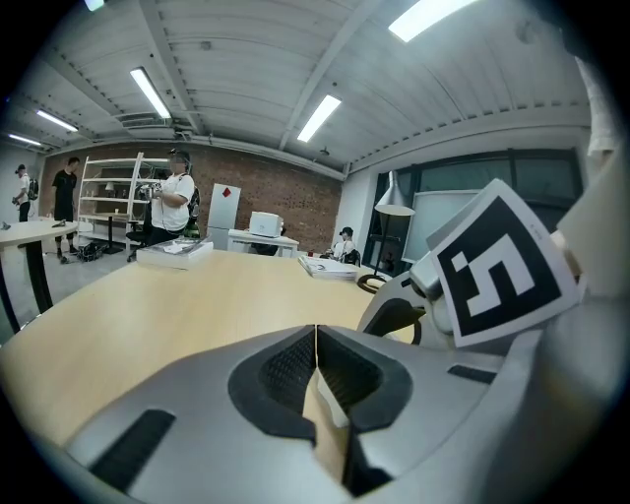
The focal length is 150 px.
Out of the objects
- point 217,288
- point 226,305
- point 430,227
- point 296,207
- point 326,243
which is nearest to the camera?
point 226,305

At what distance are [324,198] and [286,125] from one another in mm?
2062

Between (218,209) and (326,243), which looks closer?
(218,209)

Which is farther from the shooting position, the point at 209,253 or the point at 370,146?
the point at 370,146

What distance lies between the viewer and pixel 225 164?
286.9 cm

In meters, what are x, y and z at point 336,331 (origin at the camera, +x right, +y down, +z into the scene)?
(0.013, 0.050, 0.086)

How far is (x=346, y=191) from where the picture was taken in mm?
3952

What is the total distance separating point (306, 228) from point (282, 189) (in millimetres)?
1204

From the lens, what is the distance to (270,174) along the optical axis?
10.869 feet

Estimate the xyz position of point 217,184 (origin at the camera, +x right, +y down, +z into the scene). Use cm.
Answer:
(-186.6, -127.5, 239.1)

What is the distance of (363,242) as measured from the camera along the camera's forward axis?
3393mm

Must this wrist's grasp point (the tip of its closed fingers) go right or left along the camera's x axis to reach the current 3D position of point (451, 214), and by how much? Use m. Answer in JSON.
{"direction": "right", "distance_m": 2.121}

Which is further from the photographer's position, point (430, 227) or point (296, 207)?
point (296, 207)

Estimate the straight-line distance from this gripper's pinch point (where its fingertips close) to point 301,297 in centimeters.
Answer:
27.3

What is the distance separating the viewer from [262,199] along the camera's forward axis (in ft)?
11.094

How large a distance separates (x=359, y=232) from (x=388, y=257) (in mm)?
837

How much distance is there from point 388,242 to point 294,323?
3.186 meters

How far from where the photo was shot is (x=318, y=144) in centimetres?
293.7

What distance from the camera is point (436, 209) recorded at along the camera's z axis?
204.3cm

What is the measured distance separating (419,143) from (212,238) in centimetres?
411.0

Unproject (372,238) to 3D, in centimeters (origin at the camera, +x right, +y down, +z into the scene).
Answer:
(132.5, -30.1, 333.2)

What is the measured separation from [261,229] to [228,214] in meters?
1.546

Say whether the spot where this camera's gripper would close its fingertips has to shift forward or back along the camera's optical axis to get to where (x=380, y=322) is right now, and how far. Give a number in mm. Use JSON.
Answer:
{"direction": "forward", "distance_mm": 38}

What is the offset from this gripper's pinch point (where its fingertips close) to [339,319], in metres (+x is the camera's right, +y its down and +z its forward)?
(0.042, 0.092, 0.190)

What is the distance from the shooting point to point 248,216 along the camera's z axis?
334.8 centimetres

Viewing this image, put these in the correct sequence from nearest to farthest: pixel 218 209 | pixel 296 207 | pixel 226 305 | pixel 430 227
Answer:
1. pixel 226 305
2. pixel 430 227
3. pixel 218 209
4. pixel 296 207

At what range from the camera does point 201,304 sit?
0.234 meters
